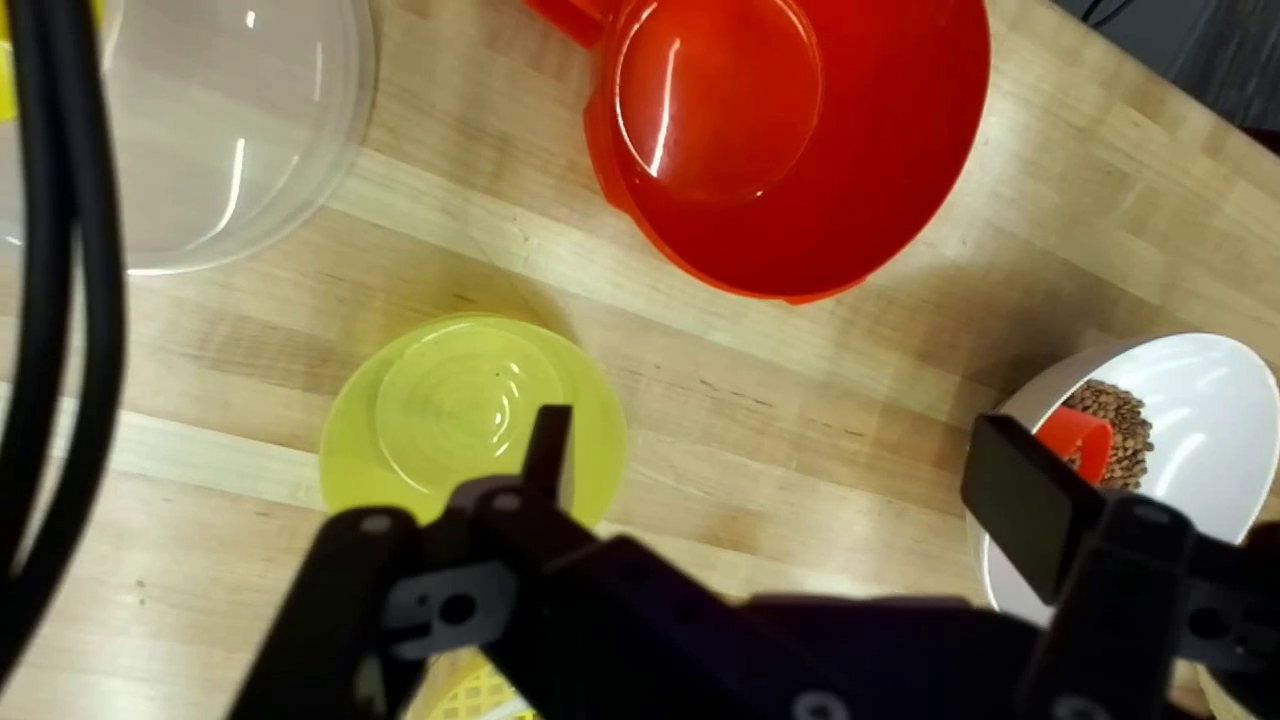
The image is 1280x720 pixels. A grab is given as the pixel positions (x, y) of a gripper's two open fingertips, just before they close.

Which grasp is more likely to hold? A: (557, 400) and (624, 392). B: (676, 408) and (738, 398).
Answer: A

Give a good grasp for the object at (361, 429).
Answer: [[558, 383], [612, 362]]

